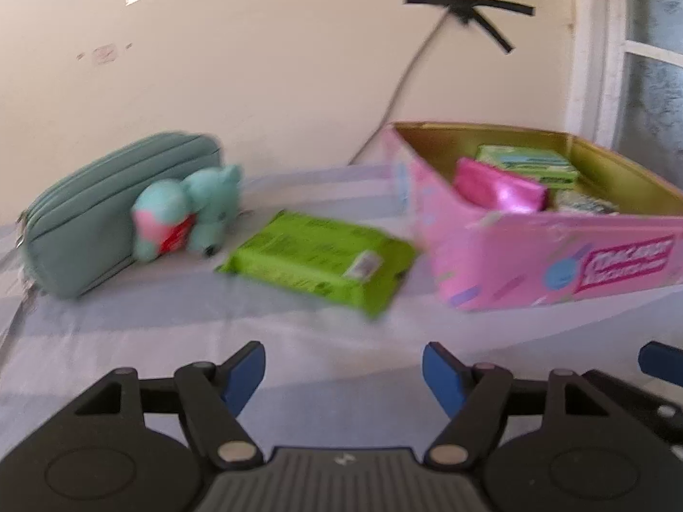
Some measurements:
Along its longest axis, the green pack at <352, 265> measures 0.117m.
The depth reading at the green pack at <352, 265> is 0.237m.
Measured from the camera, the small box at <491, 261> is 0.209m away.
